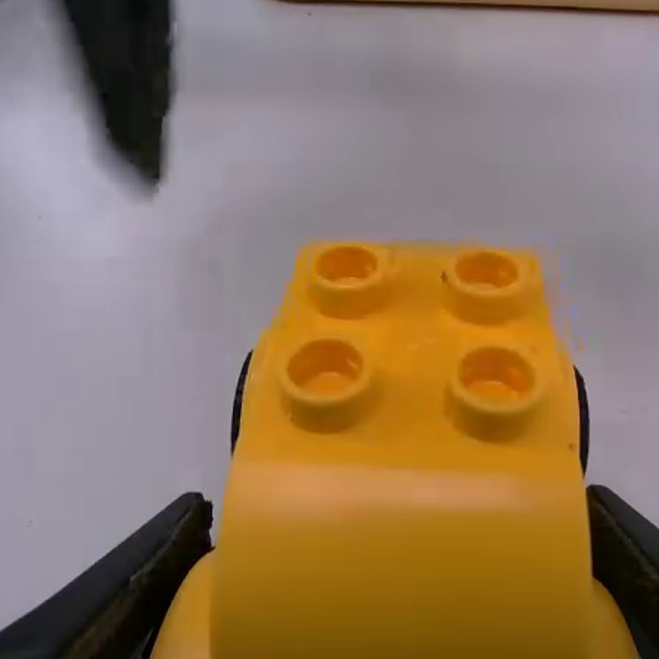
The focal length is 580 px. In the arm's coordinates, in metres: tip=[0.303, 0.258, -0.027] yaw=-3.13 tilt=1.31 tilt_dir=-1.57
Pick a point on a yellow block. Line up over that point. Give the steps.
Yellow block: pixel (404, 512)
Going straight down, the gripper lands at: (395, 523)
Offset right in the image ≈ 0.000 m
Offset up in the image ≈ -0.022 m
Image right, in the arm's axes = (cos(yaw), sin(yaw)) = (cos(-3.13), sin(-3.13)) = (-1.000, -0.012)
Image up, in the arm's axes = (-sin(yaw), cos(yaw)) = (0.012, -1.000)
Move = offset right × image right + offset up × image up = 0.000 × (-1.000, -0.012) + (-0.022) × (0.012, -1.000) = (0.000, 0.022) m
Goal = tip + move = (0.303, 0.258) + (0.000, 0.022) = (0.303, 0.280) m
Length of the move = √(0.000² + 0.022²) = 0.022 m
Lined up before moving (within 0.02 m)? 0.022 ≥ 0.02, so no
